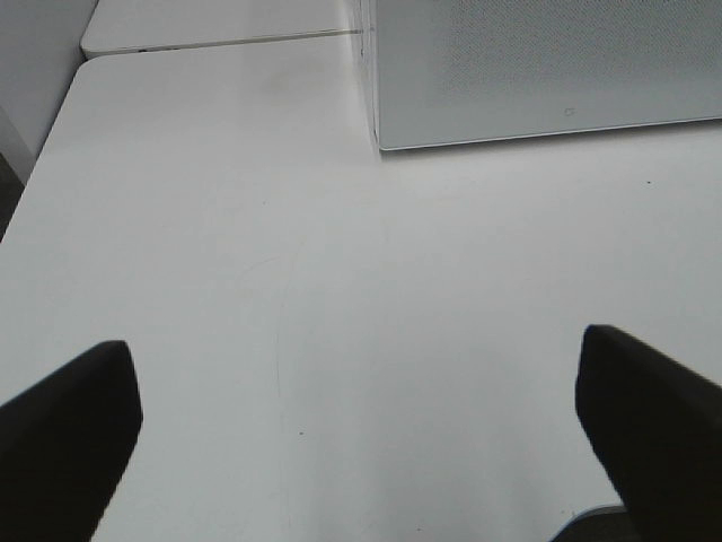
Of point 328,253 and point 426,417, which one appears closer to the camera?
point 426,417

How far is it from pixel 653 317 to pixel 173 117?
0.503 metres

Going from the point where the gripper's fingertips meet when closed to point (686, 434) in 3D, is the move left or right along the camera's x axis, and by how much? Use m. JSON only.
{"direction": "right", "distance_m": 0.051}

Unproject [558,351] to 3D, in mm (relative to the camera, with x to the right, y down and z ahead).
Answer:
(145, 76, 405)

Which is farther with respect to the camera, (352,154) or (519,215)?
(352,154)

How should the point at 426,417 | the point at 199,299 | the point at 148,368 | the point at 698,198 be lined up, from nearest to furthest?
1. the point at 426,417
2. the point at 148,368
3. the point at 199,299
4. the point at 698,198

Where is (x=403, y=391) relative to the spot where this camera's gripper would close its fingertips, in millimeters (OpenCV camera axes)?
(31, 70, 272)

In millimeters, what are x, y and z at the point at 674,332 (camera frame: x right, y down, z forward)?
(229, 63, 409)

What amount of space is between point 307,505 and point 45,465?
290mm

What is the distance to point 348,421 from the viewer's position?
38.1 cm

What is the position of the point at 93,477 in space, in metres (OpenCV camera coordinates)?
(-0.048, 0.042, 0.103)

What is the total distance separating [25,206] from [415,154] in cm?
37.9

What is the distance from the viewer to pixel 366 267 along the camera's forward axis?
1.523 ft

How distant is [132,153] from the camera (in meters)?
0.578

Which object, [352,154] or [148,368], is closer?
[148,368]

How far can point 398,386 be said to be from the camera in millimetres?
395

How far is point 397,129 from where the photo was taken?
0.509 m

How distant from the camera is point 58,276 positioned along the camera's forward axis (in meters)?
0.480

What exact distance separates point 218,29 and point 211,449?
1.790 ft

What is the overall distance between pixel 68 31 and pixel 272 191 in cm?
37.1

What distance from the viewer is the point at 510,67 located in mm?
475

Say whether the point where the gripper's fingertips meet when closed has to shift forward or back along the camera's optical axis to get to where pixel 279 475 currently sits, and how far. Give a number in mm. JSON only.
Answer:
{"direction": "forward", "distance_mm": 241}

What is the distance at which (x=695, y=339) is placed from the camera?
0.405 meters

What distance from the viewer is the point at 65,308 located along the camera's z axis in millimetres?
456

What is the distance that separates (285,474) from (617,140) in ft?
1.403

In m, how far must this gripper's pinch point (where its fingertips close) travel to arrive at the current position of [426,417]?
0.277

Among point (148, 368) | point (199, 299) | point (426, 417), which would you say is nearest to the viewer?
point (426, 417)
